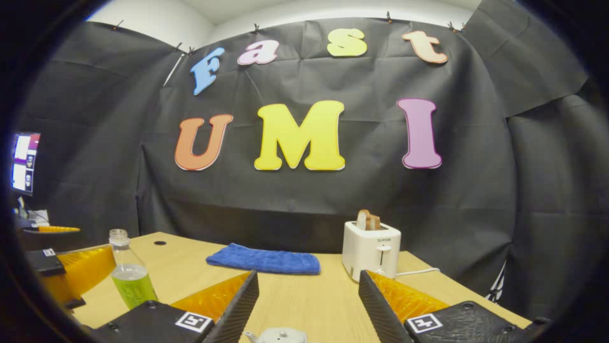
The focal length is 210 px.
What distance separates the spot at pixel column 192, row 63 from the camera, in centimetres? About 97.0 cm
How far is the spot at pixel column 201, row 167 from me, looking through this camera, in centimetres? About 79.4 cm
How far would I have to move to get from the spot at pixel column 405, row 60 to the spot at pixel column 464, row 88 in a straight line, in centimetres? About 30.5 cm
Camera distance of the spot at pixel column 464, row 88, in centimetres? About 60.5 cm
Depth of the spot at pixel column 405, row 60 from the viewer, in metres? About 0.702 m
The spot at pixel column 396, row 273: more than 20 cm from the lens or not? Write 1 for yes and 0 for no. 1
